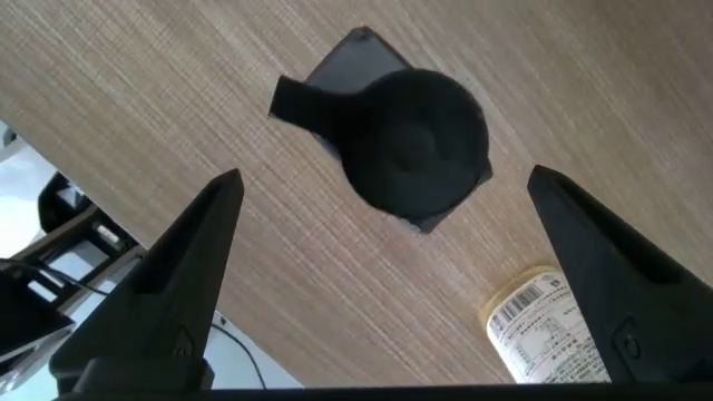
Checking: how far is the point at [478, 66] from my camera right now? Round it. Tell me briefly.
Answer:
Roughly 7 inches from the viewpoint.
Checking: how far is the point at [547, 19] from my camera right now? Round it. Tell me briefly.
Answer:
Roughly 7 inches from the viewpoint.
Checking: how far is the point at [149, 56] from my camera right now? Round it. Tell me briefly.
Answer:
Roughly 7 inches from the viewpoint.
Checking: how far is the point at [298, 40] from my camera right now? Round it. Tell me briefly.
Answer:
Roughly 7 inches from the viewpoint.
Checking: how far is the point at [191, 97] from my camera right now? Round it. Tell me briefly.
Answer:
Roughly 7 inches from the viewpoint.
Checking: how far is the point at [213, 143] from my camera right now? Round it. Tell me briefly.
Answer:
Roughly 7 inches from the viewpoint.
What's the distance to the point at [199, 117] from the camera position? Round it. Tell me briefly.
Answer:
7 inches or so.
